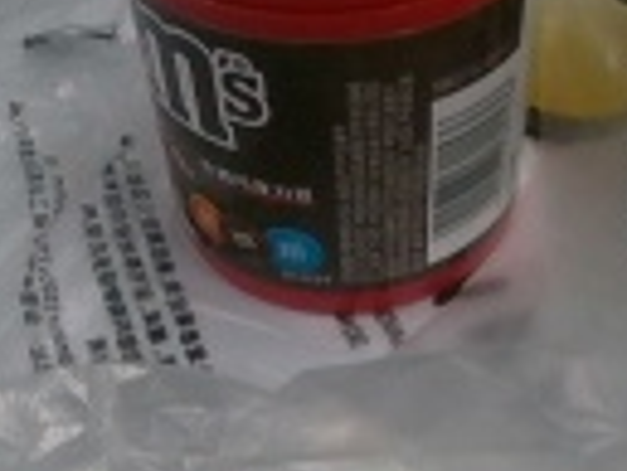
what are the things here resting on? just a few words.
pale plastic packaging with printed text
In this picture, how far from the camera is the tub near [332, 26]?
0.142 m
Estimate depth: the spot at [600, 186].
0.191 m
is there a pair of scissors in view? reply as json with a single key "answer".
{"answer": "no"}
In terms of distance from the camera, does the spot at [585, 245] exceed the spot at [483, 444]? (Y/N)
Y
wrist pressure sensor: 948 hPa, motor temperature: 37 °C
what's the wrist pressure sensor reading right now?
the wrist pressure sensor reads 948 hPa.
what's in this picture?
a blurry close-up of a red tub with a dark brown label and a barcode, sitting on pale plastic packaging with printed text, with something yellow at the right edge.
